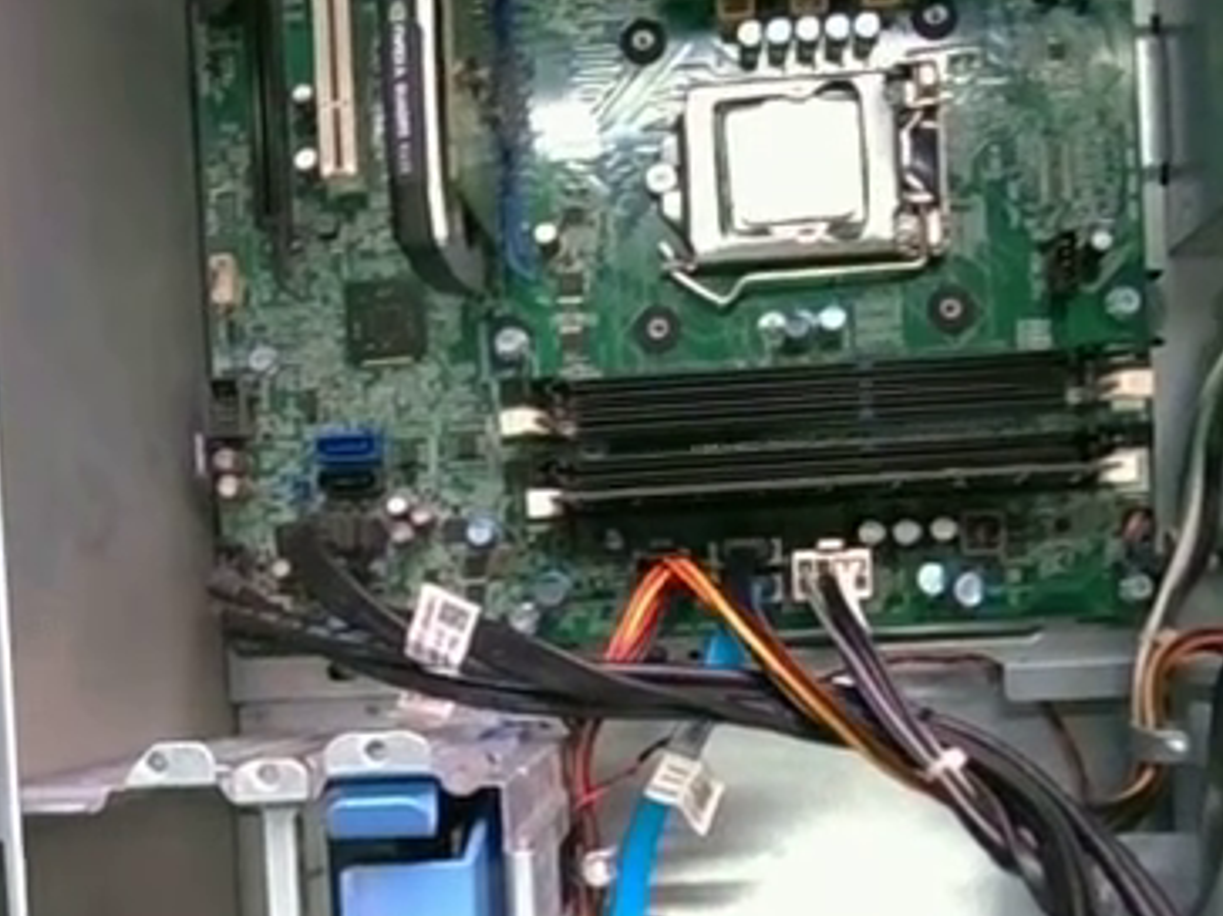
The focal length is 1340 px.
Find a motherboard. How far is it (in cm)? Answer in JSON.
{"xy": [672, 186], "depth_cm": 34.2}
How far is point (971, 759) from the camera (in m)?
0.29
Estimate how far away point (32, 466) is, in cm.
26.0
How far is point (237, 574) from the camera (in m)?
0.35
